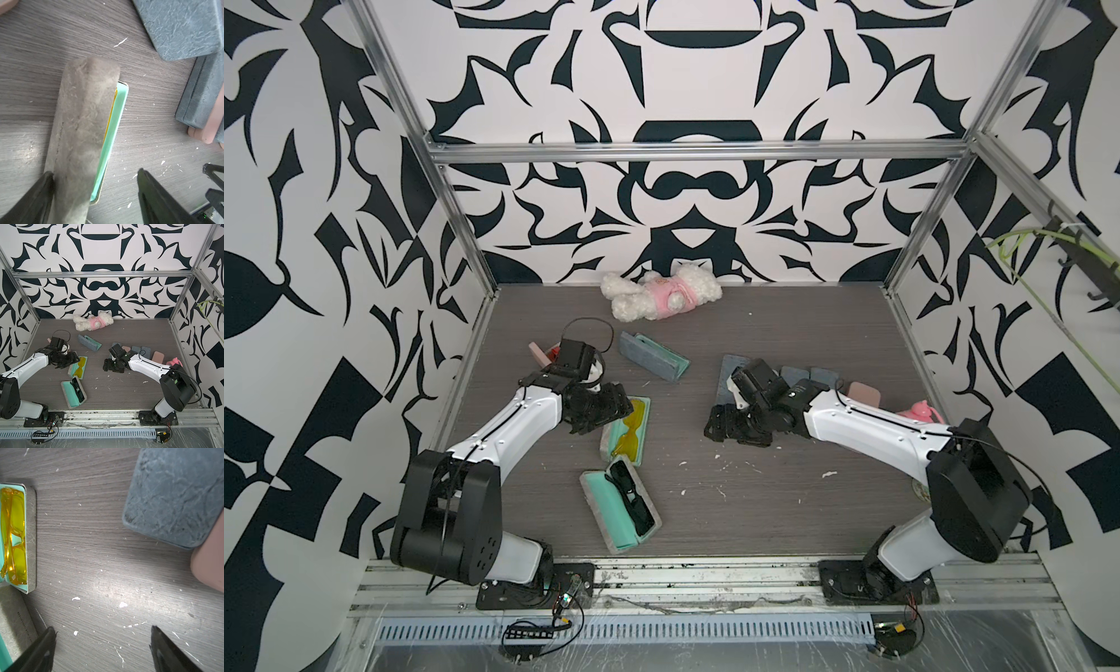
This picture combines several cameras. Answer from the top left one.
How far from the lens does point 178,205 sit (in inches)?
2.86

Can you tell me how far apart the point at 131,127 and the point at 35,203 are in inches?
6.33

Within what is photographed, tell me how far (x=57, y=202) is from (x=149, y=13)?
185 mm

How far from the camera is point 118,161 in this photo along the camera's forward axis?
0.683 feet

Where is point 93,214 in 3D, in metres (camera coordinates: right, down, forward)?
(-0.032, 0.153, 0.202)

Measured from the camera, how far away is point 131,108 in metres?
0.197

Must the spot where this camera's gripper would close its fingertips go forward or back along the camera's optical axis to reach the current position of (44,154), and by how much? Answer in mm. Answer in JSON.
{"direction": "forward", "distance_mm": 40}

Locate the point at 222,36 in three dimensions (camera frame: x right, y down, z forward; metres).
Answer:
(0.110, -0.071, 0.141)

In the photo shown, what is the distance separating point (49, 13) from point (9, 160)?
0.143m

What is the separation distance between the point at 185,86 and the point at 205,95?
0.035 meters

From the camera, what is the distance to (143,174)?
0.096m

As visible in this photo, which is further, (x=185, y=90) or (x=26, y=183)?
(x=185, y=90)

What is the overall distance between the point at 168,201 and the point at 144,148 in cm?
16.5

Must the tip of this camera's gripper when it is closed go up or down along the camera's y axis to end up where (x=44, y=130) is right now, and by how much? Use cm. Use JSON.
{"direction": "up", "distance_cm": 2.8}

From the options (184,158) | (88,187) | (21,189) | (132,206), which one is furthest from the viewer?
(184,158)

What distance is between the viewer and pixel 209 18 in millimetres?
127

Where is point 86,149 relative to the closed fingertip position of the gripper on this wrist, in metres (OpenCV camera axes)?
(0.000, -0.029, -0.029)

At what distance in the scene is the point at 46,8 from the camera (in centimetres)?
10.6

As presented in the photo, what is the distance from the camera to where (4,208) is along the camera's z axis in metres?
0.124

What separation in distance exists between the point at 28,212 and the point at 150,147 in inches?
8.61

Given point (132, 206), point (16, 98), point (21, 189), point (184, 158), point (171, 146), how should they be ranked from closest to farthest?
point (16, 98)
point (21, 189)
point (132, 206)
point (171, 146)
point (184, 158)

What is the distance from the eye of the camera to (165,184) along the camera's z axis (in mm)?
311

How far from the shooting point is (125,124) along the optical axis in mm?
198

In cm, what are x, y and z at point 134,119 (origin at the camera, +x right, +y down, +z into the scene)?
(3.4, 1.1, 20.6)

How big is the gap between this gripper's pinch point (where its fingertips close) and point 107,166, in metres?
0.104

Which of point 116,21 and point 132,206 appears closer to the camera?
point 116,21

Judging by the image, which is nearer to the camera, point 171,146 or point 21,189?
point 21,189
